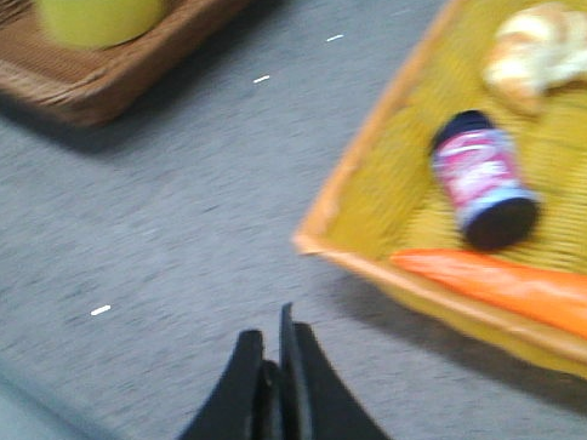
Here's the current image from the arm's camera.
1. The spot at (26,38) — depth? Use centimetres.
Approximately 54.2 cm
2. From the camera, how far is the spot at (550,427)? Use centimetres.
Approximately 31.3 cm
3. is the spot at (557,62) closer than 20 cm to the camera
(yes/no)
No
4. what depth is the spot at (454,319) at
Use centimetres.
Approximately 31.0 cm
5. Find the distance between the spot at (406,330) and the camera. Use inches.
Approximately 13.8 in
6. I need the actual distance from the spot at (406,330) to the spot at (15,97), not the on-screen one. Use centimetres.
Approximately 38.2 cm
